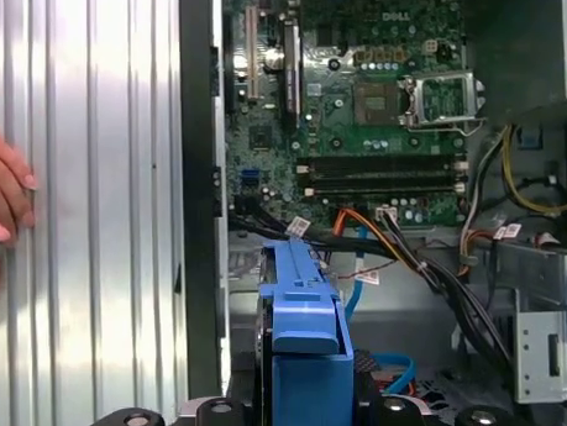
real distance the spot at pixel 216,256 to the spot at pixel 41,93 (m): 0.28
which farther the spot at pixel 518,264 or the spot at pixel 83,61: spot at pixel 83,61
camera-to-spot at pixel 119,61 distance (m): 0.46
